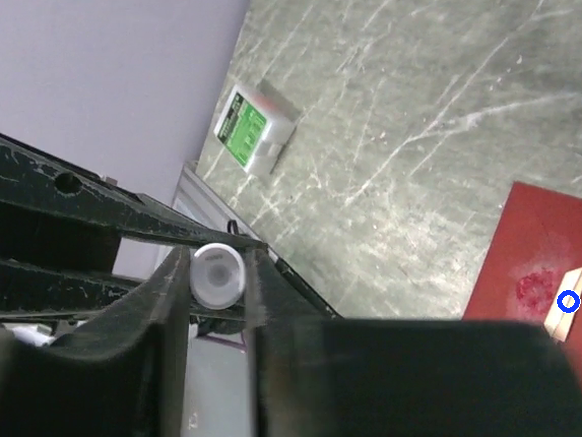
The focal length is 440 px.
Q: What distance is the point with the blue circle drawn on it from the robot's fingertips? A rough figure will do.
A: 344 mm.
